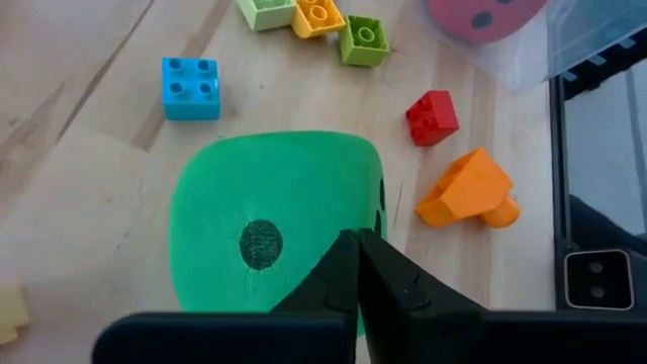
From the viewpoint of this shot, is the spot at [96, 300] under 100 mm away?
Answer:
No.
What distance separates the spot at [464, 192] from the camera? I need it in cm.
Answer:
Depth: 22.4 cm.
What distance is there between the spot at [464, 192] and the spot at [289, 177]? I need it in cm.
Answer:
I'd say 15.1 cm.
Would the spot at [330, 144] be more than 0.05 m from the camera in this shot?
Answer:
Yes.
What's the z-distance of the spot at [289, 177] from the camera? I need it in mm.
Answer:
I'd estimate 120 mm.
